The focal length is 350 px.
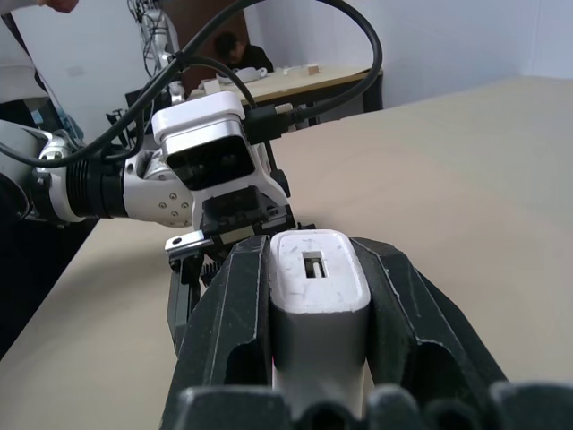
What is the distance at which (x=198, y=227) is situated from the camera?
231mm

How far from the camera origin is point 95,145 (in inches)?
8.13

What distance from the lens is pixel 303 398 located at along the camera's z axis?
84 mm

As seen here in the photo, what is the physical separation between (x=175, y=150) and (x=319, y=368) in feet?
0.42

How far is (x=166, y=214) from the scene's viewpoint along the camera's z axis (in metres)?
0.29

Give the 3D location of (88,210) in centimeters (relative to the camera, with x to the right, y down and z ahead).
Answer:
(-15.9, -0.4, 28.8)

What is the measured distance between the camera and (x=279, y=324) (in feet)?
0.24

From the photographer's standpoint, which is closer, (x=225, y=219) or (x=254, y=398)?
(x=254, y=398)

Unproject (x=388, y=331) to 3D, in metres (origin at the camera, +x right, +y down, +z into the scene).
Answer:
(0.020, 0.022, 0.067)

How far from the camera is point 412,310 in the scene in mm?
63

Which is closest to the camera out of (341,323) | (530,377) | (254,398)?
(254,398)

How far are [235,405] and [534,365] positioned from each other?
180mm

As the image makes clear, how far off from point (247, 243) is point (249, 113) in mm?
130

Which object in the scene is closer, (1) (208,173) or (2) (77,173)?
(1) (208,173)

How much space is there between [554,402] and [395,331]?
0.02 metres

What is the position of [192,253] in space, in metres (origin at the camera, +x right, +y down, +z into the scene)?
(-0.050, 0.022, 0.198)

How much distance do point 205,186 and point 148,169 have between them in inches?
4.28

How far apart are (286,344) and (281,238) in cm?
2.8

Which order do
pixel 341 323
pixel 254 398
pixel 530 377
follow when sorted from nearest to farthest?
pixel 254 398 < pixel 341 323 < pixel 530 377

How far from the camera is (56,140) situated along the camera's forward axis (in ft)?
0.95

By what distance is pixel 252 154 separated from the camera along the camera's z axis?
19.3 cm

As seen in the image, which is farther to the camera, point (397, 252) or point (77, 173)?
point (77, 173)

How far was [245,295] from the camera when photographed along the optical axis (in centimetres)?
6.6
